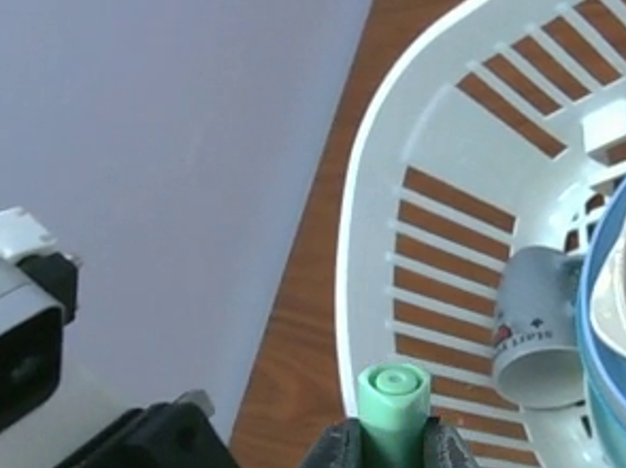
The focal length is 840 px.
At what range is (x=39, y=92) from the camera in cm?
76.9

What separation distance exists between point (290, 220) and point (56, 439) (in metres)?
0.648

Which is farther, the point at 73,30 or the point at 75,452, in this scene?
the point at 73,30

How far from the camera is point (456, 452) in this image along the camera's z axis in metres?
0.122

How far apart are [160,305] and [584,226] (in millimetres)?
441

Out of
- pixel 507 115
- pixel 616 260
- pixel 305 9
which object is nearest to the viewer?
pixel 616 260

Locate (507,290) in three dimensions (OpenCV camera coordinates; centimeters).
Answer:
(12.1, 3.5, 51.2)

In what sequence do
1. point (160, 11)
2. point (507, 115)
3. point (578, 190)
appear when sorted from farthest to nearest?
point (160, 11)
point (507, 115)
point (578, 190)

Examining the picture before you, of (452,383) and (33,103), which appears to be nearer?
(452,383)

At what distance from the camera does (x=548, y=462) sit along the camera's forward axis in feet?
1.600

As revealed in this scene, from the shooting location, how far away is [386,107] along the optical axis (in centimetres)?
51.6

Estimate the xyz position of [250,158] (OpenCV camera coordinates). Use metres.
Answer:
(-0.061, -0.074, 0.877)

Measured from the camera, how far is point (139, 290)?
824mm

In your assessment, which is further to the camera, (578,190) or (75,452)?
(578,190)

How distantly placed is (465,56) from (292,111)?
16.33 inches

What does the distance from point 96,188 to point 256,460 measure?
0.960 ft

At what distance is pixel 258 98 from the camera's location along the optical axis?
879mm

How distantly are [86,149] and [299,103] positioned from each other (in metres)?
0.227

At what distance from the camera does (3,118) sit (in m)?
0.754

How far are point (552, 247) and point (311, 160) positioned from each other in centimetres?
40.1

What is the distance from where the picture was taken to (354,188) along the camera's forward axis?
51.0 centimetres

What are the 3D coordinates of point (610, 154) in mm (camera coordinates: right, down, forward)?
(197, -53, 549)

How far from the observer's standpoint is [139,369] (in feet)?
2.720
